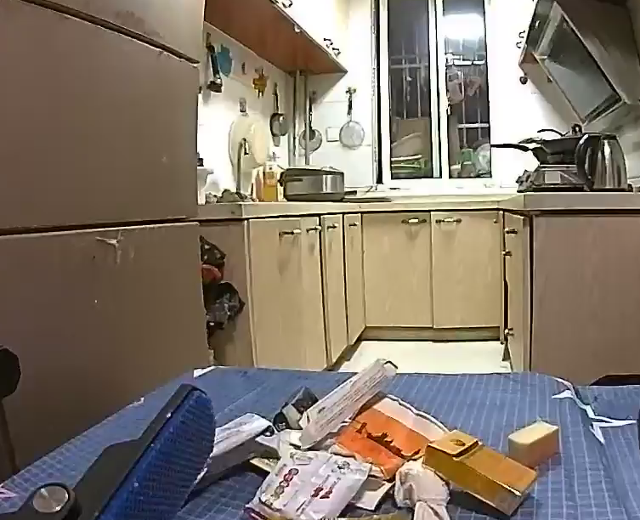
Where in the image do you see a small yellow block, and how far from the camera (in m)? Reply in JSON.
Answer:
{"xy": [534, 443], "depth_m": 0.449}

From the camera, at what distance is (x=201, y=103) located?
2.292 m

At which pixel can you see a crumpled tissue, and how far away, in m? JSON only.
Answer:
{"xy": [428, 503], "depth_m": 0.388}

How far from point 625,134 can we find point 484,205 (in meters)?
0.945

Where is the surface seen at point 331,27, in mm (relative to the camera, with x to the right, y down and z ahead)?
(23, -1378, 2914)

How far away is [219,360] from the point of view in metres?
1.600

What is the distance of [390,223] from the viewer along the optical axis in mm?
2960

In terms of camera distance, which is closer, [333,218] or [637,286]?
[637,286]

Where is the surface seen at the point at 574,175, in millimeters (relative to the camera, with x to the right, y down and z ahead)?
(901, -303, 1697)

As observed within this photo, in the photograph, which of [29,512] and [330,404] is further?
[330,404]

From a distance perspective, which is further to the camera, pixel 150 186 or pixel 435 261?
pixel 435 261

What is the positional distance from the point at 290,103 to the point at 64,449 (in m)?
3.041

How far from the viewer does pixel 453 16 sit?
3198 millimetres

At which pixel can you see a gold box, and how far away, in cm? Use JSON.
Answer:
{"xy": [483, 468], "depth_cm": 39.2}

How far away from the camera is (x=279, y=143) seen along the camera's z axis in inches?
125.86

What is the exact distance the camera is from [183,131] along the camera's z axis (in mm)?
1073

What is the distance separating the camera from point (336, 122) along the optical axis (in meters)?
3.389

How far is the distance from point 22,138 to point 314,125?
2.872m

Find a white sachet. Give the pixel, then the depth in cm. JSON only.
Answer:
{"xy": [308, 487], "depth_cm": 40.7}

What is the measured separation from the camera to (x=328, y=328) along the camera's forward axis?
2.305 metres

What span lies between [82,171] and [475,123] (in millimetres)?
2936
